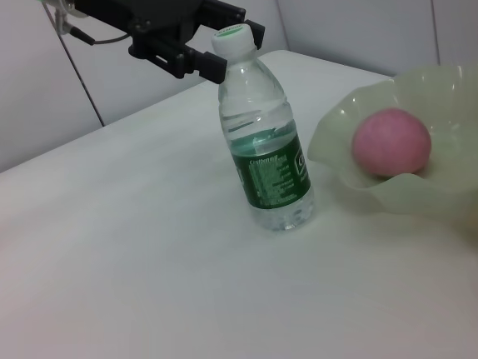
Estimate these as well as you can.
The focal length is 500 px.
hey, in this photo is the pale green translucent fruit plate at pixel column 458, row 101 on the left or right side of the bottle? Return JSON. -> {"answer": "right"}
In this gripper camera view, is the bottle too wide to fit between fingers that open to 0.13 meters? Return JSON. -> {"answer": false}
